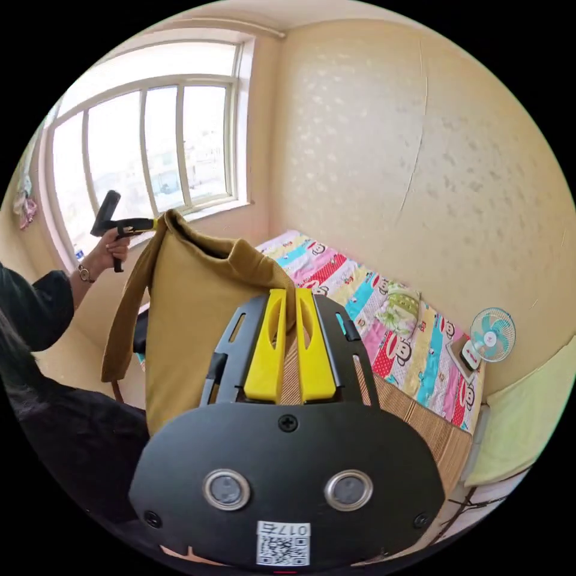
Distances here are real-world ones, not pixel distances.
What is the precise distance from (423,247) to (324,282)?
0.815m

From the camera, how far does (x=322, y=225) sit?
5.118ft

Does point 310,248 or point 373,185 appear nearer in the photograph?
point 373,185

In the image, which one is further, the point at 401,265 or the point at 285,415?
the point at 401,265

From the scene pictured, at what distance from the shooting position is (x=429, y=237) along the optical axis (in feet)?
2.999

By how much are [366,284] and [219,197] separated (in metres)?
1.809

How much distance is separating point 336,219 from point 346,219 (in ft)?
0.345

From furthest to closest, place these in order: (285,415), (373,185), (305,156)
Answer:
(305,156), (373,185), (285,415)

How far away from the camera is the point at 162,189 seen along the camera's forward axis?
1.132m

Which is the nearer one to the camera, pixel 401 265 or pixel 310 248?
pixel 401 265

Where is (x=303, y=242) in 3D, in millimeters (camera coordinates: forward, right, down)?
(1670, 147, -534)

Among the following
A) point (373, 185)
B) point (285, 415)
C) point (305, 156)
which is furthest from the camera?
point (305, 156)

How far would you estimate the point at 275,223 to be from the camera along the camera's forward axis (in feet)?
6.566

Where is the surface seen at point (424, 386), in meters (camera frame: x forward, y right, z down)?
(0.697, 0.783, 0.535)

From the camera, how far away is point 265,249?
1.532m

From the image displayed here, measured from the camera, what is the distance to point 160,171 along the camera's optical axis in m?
1.013

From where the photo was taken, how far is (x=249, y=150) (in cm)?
132.6

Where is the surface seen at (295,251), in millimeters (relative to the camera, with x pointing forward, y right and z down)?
(1542, 55, -398)

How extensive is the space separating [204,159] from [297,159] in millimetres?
961

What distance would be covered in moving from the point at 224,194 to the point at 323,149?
3.976 feet

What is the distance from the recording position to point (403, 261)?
3.790 ft

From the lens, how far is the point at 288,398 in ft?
2.285

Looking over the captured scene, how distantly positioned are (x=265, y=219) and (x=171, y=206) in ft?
3.646
